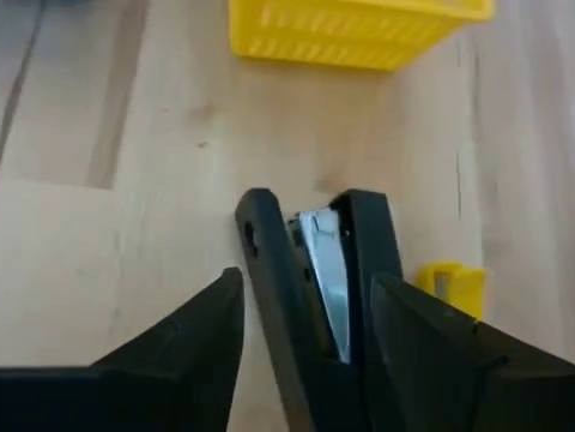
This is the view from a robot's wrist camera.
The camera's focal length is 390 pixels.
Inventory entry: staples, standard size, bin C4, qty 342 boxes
> What's the spatial distance between the point at <294, 105> and the stapler @ <315, 282>?
Approximately 0.088 metres
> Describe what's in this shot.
A wrist-camera view of dark gripper fingers around a black stapler on a light wooden surface, with a yellow basket and a small yellow object nearby.
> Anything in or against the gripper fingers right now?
The fingers are around a black stapler, though it isn't clear if they're gripping it firmly.
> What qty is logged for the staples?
342 boxes
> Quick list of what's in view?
stapler, yellow basket, small yellow object, gripper fingers, wooden surface
